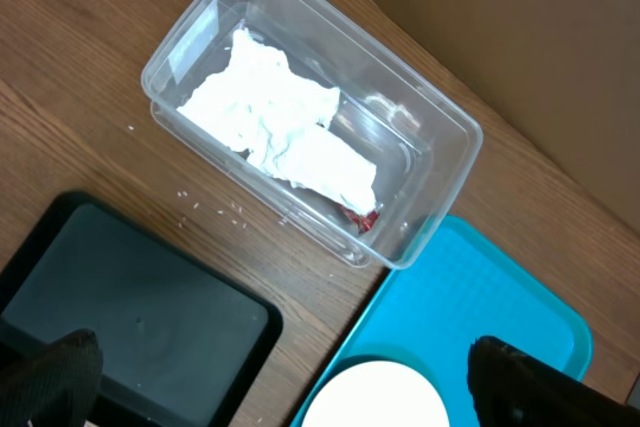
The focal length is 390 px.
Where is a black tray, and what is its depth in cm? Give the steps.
Position in the image: (94, 276)
Edges: (7, 264), (240, 402)
Apparent size = sqrt((240 - 7)**2 + (402 - 264)**2) = 271 px
Actual size ~ 28.3 cm
Distance from the camera = focal length * actual size / apparent size = 390 * 28.3 / 271 = 40.7 cm
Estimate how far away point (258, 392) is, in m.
0.442
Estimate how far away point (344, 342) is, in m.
0.465
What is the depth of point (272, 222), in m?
0.461
